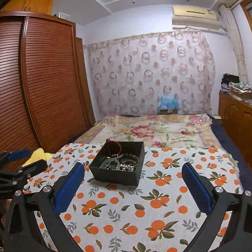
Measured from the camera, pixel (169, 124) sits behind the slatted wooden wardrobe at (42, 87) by 416 mm.
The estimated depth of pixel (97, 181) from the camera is 313 mm.
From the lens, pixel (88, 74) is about 2169 mm away.
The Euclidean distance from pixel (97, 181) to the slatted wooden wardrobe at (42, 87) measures 959 mm.
